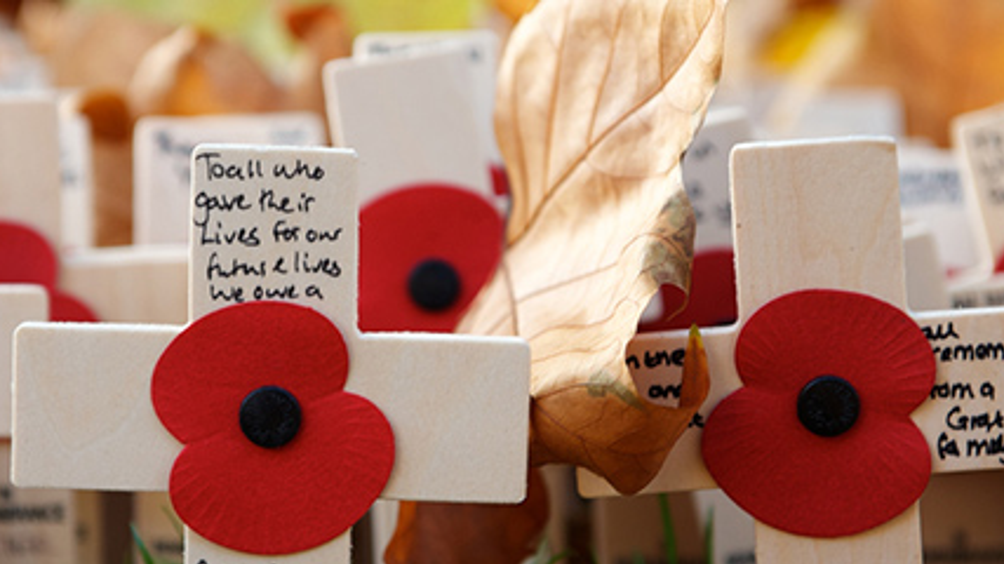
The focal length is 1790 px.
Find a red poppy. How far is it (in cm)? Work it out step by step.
Location: (269, 428)
Edges: (217, 311), (318, 544)
Apparent span = sqrt((318 - 217)^2 + (544 - 311)^2) = 254 px
Physical span: about 3.2 cm
Depth = focal length * physical span / apparent span = 1790 * 3.2 / 254 = 22.6 cm
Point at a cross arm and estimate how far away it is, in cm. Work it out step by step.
Location: (386, 372)
Edges: (19, 405), (523, 414)
Apparent span = sqrt((523 - 19)^2 + (414 - 405)^2) = 504 px
Physical span: about 6.4 cm
Depth = focal length * physical span / apparent span = 1790 * 6.4 / 504 = 22.7 cm
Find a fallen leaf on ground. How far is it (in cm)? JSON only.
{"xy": [478, 562], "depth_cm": 25.5}
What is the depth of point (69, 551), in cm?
27.6
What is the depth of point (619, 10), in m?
0.23
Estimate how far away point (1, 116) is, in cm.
26.8
